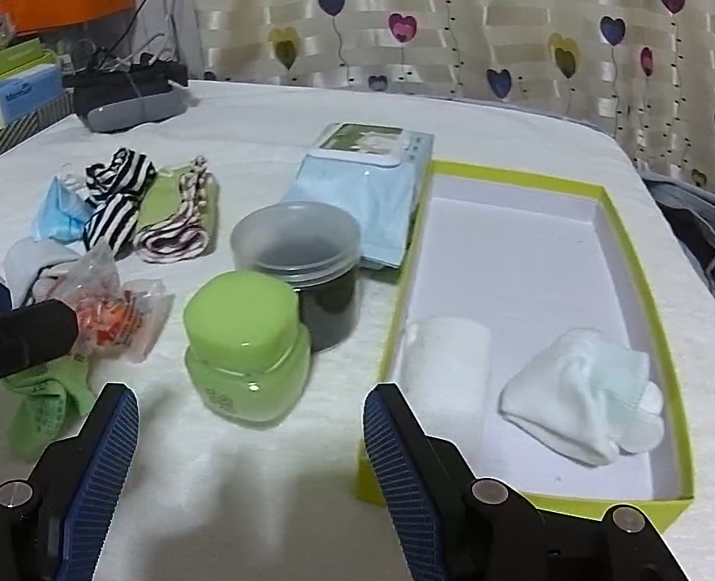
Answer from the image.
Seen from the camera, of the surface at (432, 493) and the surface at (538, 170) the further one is the surface at (538, 170).
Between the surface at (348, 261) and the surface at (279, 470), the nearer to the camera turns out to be the surface at (279, 470).
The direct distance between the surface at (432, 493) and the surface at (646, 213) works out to 44.4 cm.
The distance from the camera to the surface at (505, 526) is 7.2 cm.
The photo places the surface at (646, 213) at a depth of 41.9 cm.
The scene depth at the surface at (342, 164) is 31.3 cm.
